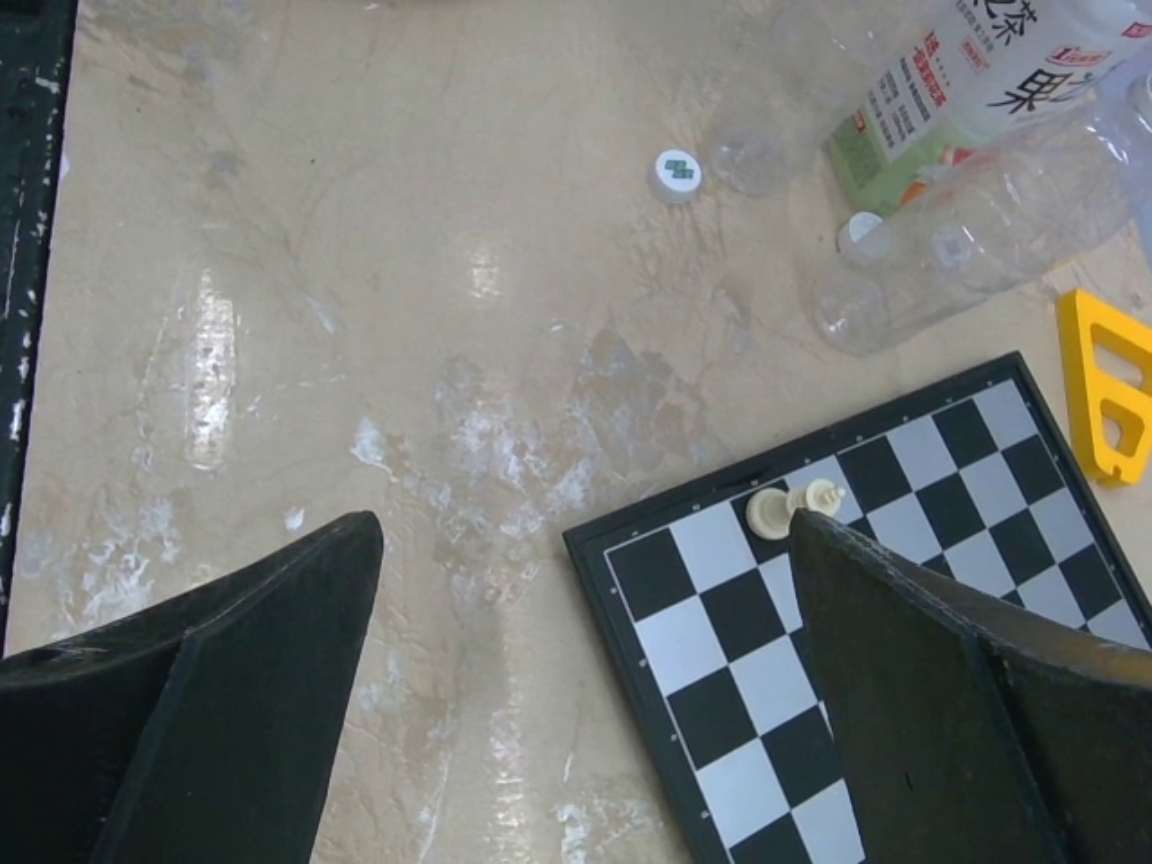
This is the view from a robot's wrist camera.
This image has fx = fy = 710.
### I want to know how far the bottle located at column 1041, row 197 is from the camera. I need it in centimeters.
Approximately 28.6 cm.

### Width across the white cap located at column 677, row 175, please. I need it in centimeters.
Roughly 3.2 cm.

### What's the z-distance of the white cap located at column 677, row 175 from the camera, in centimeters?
That's 41.4 cm.

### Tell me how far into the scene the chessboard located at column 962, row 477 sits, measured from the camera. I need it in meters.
About 0.401 m.

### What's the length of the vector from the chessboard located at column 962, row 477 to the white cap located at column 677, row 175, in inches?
Around 9.4 in, point to point.

